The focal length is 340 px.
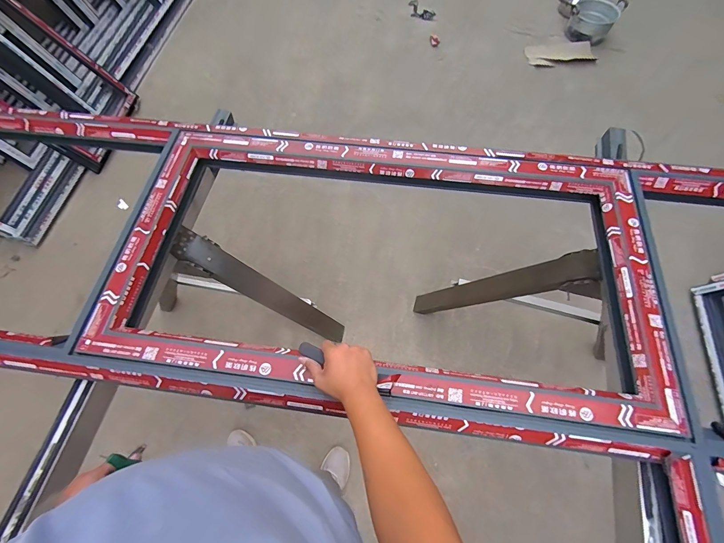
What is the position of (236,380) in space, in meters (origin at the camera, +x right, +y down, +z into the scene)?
(-0.246, 0.213, 0.661)

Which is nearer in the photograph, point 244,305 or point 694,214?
point 244,305

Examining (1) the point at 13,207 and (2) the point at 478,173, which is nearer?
(2) the point at 478,173

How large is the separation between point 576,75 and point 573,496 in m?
2.342

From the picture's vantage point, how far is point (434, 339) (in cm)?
151.6

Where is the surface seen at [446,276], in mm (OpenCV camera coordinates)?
(405, 22, 1619)

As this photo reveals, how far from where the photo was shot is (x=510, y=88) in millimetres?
2116

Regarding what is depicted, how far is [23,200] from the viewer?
5.889ft

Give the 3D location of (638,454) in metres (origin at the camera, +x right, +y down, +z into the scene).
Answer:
(0.508, 0.337, 0.621)

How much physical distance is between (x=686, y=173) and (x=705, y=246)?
1655 millimetres

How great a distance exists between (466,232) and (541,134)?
70.1 centimetres

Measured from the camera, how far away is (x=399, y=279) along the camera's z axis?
1.633 meters

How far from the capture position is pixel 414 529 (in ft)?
1.163

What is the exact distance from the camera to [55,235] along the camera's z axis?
5.824ft

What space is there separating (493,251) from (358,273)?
81.5cm

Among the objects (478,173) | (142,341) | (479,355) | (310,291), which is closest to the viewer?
(142,341)

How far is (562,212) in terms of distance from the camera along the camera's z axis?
1.817 metres

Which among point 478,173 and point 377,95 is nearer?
point 478,173

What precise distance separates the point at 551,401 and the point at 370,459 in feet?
1.280

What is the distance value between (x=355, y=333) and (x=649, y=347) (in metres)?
1.095

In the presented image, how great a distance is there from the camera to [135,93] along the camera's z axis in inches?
85.24

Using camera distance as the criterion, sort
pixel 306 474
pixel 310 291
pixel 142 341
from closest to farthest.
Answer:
pixel 306 474
pixel 142 341
pixel 310 291

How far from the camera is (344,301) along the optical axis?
5.339 ft
